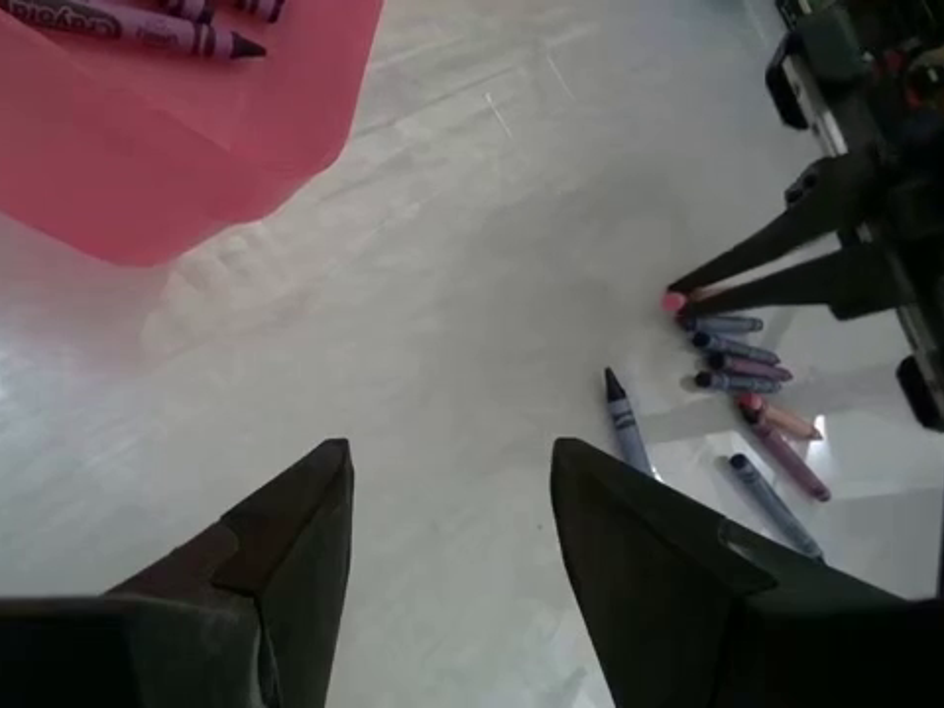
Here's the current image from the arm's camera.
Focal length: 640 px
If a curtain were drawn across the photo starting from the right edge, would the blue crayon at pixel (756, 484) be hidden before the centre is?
Yes.
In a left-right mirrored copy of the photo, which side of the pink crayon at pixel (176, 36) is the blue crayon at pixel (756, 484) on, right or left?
Left.
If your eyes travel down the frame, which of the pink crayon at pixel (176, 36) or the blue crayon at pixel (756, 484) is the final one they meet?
The blue crayon.
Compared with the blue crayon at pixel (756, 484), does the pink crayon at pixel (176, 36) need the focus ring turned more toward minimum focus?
Yes.
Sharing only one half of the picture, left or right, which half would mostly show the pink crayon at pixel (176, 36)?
Left.
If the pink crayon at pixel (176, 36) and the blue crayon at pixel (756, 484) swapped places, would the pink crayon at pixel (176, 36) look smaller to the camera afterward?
Yes.
